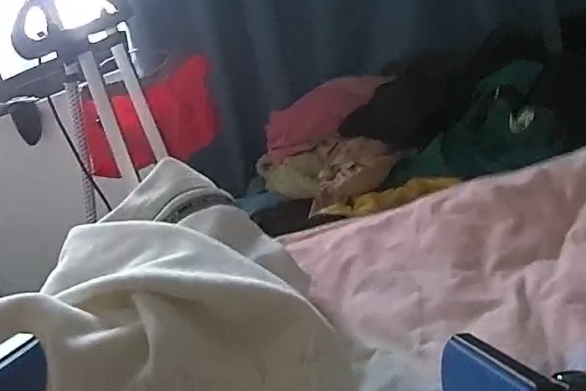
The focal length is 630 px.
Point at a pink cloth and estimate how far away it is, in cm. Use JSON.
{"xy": [311, 120], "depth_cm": 138.9}
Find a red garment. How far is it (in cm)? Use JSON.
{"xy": [181, 97], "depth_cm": 127.3}
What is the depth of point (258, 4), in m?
1.50
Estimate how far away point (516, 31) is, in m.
1.23
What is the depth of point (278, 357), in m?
0.32
